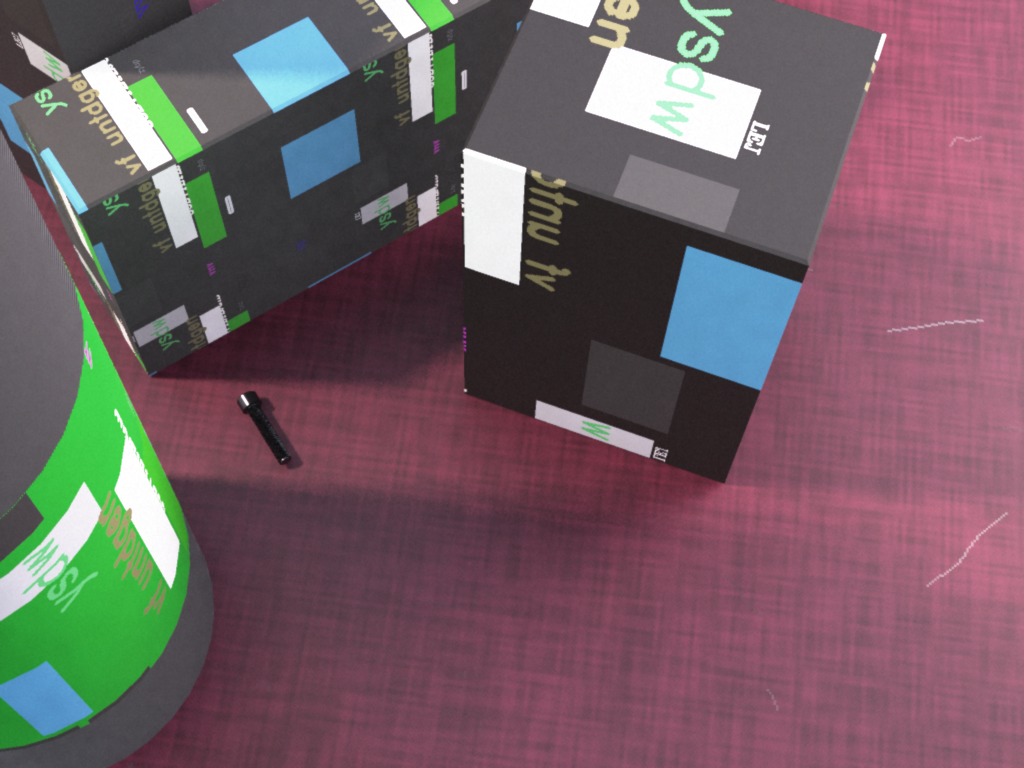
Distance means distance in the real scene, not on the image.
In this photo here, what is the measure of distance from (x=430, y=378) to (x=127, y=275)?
95 millimetres

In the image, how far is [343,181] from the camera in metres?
0.427

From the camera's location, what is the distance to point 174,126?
0.380 m

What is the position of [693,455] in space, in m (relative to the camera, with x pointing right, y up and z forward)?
(0.050, -0.020, 0.430)

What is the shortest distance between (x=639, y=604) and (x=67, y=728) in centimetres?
15.3

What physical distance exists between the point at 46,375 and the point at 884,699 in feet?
0.819

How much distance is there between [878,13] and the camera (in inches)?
20.20

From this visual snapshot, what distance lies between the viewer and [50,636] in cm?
31.5

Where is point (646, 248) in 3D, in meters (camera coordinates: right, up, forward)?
(0.030, 0.030, 0.345)

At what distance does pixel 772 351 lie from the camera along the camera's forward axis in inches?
14.35

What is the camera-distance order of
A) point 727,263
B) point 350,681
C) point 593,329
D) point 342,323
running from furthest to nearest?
point 342,323
point 350,681
point 593,329
point 727,263

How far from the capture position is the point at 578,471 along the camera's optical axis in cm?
44.1

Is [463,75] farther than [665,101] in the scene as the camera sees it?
Yes

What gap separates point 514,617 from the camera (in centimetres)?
42.2

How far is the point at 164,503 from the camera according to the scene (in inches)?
13.97

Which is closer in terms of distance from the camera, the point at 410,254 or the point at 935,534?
the point at 935,534

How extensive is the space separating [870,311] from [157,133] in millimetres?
215

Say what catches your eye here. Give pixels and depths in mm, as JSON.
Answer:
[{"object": "box", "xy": [651, 212], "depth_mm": 332}]
